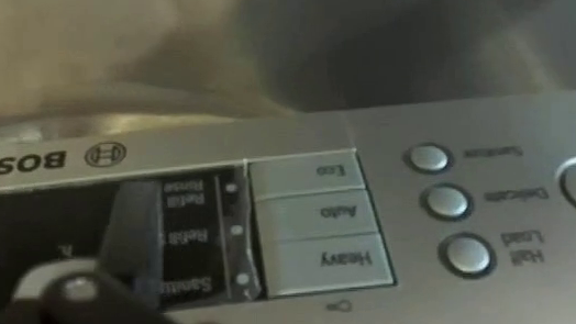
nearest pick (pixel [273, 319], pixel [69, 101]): Pixel [273, 319].
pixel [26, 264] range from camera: 20 cm.
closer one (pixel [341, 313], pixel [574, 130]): Pixel [341, 313].
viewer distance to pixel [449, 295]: 19 cm.
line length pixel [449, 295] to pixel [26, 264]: 10 cm.
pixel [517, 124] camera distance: 23 cm.
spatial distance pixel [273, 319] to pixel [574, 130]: 10 cm.
